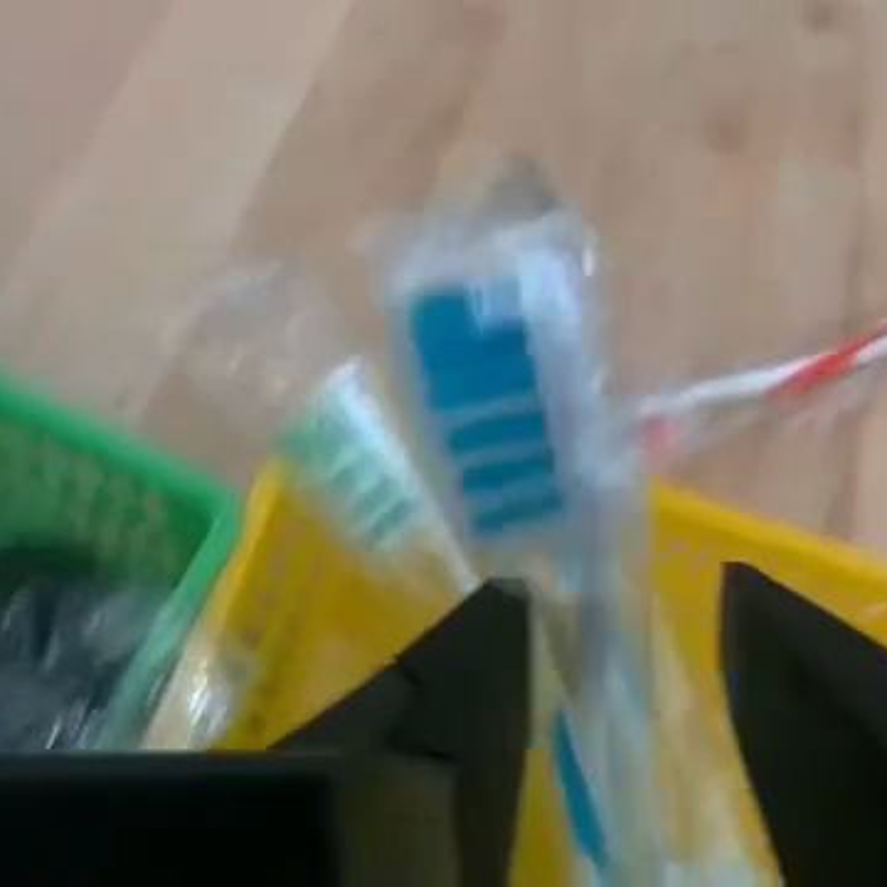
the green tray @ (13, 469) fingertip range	11.9 centimeters
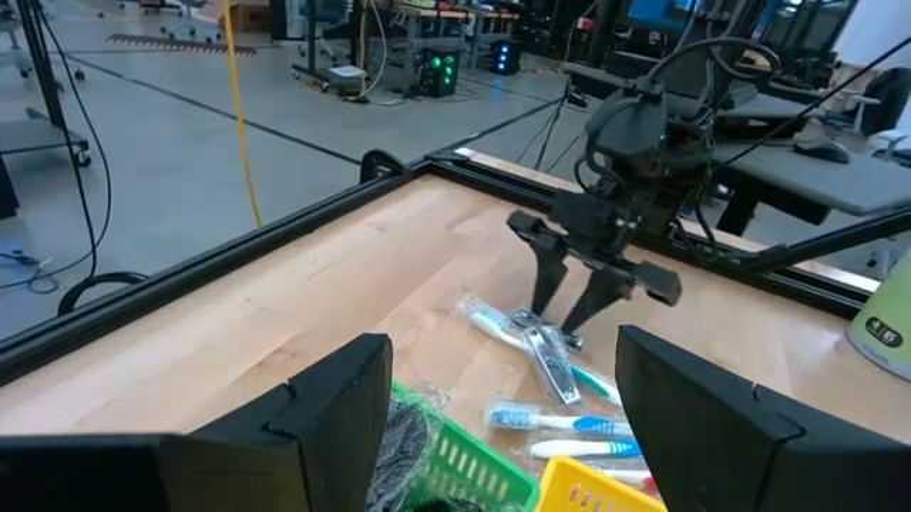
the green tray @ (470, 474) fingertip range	18.8 centimeters
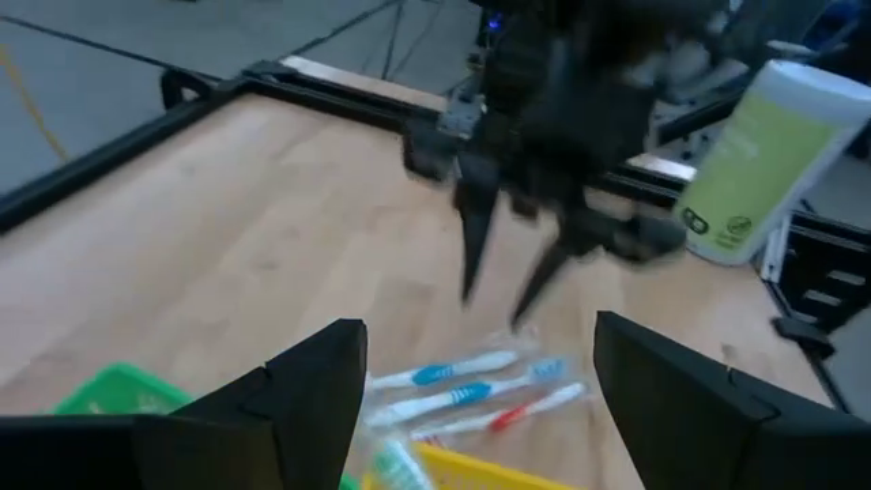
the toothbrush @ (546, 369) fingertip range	26.5 centimeters
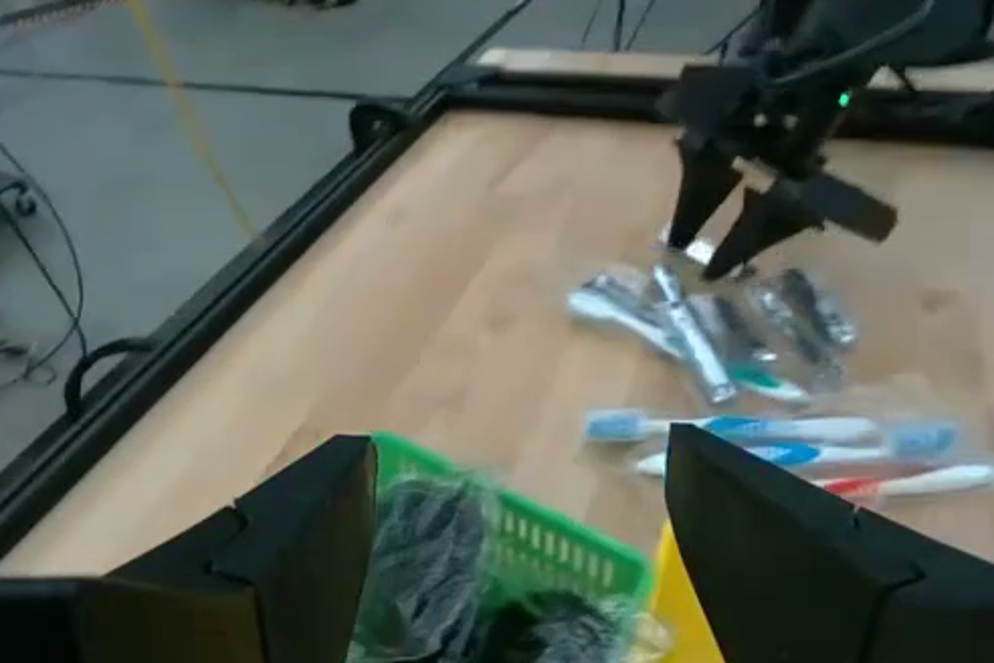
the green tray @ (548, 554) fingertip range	20.2 centimeters
